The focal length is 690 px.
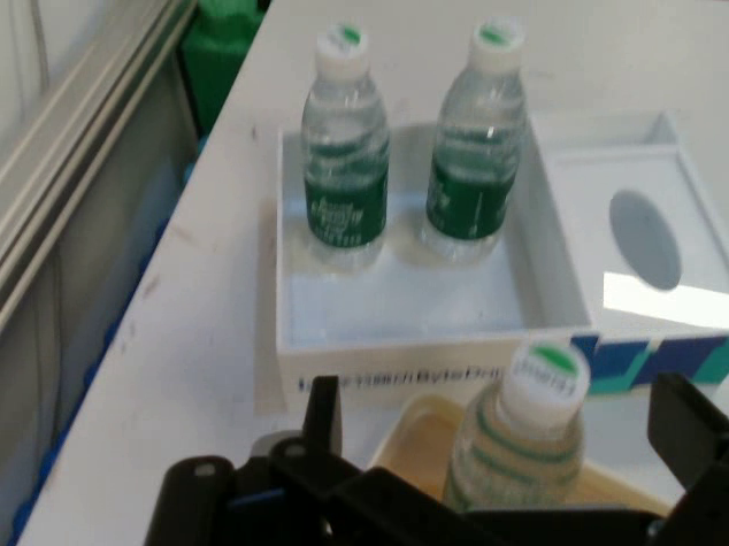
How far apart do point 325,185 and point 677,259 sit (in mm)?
235

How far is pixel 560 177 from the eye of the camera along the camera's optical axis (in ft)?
1.641

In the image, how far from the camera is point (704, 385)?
1.579 feet

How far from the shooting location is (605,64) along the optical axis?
2.285ft

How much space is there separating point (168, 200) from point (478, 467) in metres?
0.869

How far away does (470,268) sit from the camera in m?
0.547

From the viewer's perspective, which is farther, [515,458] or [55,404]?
[55,404]

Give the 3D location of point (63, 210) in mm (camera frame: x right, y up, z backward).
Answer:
(-272, 56, -635)

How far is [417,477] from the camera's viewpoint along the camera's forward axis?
1.467ft

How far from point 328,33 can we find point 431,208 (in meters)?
0.155

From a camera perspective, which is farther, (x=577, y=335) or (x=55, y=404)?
(x=55, y=404)

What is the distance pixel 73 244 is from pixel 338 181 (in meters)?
0.460

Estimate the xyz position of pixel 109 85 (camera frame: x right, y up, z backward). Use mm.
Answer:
(-255, 188, -703)

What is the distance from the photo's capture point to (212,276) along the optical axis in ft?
1.804

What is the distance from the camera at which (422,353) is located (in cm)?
42.7

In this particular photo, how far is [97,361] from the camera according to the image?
894 mm

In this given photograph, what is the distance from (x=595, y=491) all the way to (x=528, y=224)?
0.208m

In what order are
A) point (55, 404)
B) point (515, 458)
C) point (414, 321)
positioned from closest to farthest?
1. point (515, 458)
2. point (414, 321)
3. point (55, 404)

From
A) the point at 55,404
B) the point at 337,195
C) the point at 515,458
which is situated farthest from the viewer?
the point at 55,404

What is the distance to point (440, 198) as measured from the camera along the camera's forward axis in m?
0.494

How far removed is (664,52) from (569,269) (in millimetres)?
374

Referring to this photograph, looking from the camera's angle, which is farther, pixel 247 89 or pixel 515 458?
pixel 247 89

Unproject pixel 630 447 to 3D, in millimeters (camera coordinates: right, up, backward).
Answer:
(174, -115, -459)
